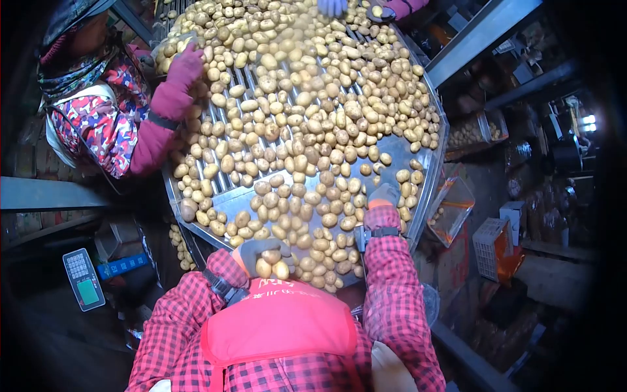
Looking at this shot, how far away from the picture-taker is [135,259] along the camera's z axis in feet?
2.423

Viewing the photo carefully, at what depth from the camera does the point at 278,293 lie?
12.57 inches

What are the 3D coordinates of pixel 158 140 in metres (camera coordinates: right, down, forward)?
(-0.343, -0.127, 0.378)

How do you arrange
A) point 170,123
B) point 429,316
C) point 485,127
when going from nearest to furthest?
point 170,123 → point 485,127 → point 429,316

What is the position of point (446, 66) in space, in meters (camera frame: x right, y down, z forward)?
(0.530, -0.468, 0.480)

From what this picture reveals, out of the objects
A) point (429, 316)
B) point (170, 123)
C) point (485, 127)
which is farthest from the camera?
point (429, 316)

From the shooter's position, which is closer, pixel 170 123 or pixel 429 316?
pixel 170 123

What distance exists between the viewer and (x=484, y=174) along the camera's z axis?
1.254 m

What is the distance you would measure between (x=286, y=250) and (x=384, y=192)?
0.293 metres

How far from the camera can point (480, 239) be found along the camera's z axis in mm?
1188

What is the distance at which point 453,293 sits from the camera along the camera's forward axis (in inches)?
49.02

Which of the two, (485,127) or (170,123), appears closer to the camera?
(170,123)

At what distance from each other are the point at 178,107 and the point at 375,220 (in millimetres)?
556

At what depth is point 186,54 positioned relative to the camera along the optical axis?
0.346 meters

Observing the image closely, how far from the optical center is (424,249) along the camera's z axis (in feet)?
4.223

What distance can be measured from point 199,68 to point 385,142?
0.608m

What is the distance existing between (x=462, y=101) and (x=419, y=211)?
5.628 ft

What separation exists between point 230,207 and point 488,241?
1.892 m

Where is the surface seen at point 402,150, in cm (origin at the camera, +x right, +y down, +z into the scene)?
(35.3, -15.2, 63.4)

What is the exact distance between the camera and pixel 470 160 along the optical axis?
1.272 meters

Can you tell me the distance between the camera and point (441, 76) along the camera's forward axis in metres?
0.525

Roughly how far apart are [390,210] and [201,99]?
682 millimetres
